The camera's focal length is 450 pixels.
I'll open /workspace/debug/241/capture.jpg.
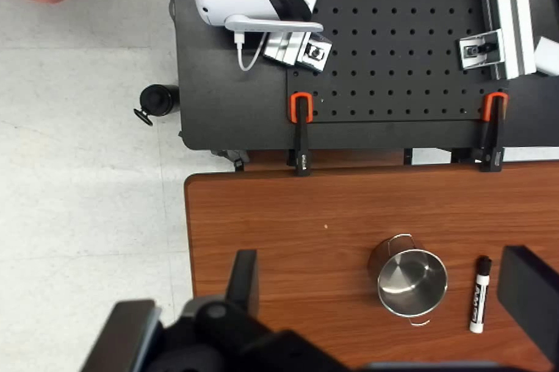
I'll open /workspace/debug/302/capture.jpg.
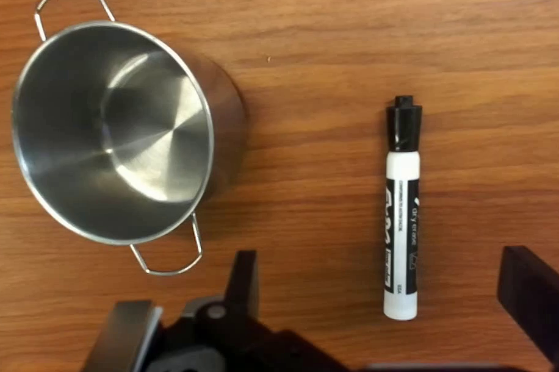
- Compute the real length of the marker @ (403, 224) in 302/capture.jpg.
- 13.3 cm
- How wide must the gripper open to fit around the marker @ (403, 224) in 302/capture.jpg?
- 1.9 cm
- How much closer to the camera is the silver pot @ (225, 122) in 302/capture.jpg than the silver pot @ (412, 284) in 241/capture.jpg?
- 44.8 cm
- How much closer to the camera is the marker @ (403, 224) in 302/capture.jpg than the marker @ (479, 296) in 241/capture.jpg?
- 43.4 cm
